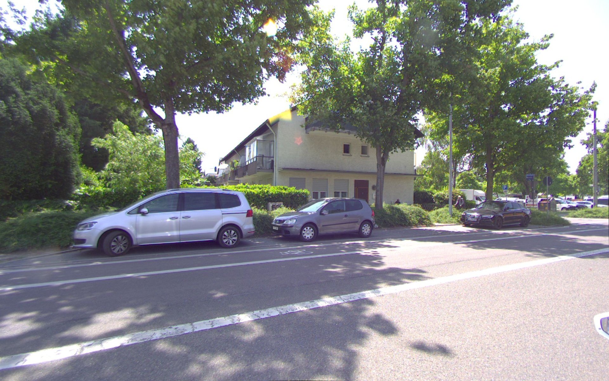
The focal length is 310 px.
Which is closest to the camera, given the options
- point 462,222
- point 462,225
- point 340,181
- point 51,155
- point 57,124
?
point 51,155

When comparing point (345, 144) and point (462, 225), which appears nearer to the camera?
point (462, 225)

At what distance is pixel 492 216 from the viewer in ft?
53.8

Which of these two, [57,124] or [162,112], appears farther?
[57,124]

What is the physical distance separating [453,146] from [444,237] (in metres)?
14.7

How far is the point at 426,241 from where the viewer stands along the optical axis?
33.5 feet

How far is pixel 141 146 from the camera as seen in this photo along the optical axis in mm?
15102

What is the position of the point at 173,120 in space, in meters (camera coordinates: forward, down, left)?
(11.67, -2.60, 4.98)

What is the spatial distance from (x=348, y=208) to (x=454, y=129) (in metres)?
14.2

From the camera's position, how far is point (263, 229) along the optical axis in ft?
39.7

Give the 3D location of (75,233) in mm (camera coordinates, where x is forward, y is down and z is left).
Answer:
(7584, 947, 5628)

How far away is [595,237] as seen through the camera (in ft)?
36.7

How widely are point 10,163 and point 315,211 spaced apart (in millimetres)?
11137

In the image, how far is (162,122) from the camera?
1134 centimetres

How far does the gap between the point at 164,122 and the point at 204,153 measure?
14.1 feet

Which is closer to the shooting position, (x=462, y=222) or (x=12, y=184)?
(x=12, y=184)

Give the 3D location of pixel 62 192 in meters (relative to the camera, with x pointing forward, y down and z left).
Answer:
(13.15, -0.01, 10.27)

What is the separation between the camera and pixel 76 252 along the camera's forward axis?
26.4 feet

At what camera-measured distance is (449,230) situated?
45.9 feet

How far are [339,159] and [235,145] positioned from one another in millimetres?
15236

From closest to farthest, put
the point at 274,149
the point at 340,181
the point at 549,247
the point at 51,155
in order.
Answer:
the point at 549,247 → the point at 51,155 → the point at 274,149 → the point at 340,181

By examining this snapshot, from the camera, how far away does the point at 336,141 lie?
78.6ft

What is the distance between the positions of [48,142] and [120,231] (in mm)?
7471
